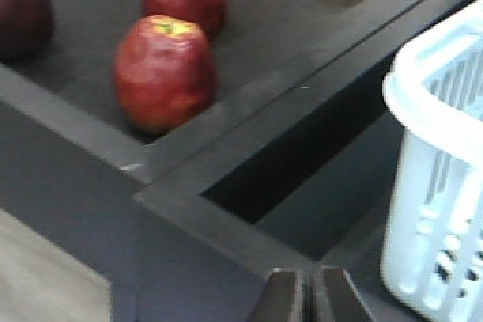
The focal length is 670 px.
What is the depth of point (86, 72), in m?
0.577
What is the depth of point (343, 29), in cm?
55.6
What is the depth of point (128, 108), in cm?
49.2
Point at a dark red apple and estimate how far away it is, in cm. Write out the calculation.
Position in the image: (165, 78)
Endpoints: (116, 94), (208, 47)
Apparent size = √((208 - 116)² + (94 - 47)²) = 103 px
True size ≈ 7.5 cm
Depth = focal length × true size / apparent size = 670 × 7.5 / 103 = 48.8 cm
